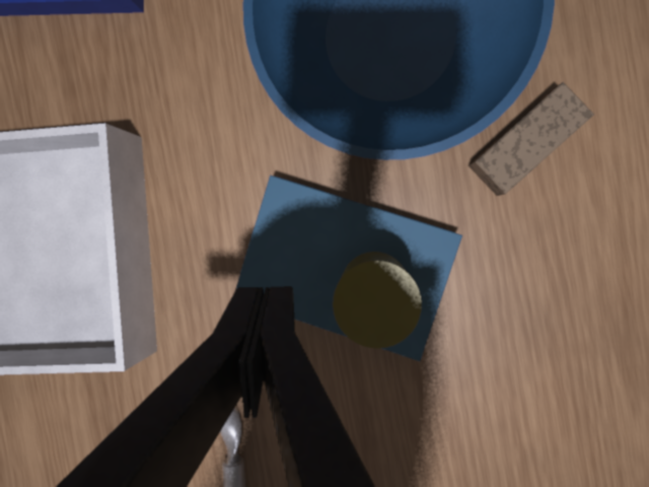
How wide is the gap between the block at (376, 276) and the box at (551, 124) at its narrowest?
3.1 cm
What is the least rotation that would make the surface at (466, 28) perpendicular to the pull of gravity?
40 deg
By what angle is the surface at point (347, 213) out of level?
0 deg
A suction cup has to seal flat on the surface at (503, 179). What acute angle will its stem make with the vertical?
1 deg
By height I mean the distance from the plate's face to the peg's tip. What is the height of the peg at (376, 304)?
6.1 cm
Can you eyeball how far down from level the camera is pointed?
84 deg
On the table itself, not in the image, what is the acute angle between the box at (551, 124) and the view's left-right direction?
43 deg
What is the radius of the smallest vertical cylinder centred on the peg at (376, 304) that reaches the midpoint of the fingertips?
3.6 cm
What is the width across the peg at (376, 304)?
3.6 cm
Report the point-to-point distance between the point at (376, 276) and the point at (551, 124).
13.1 cm
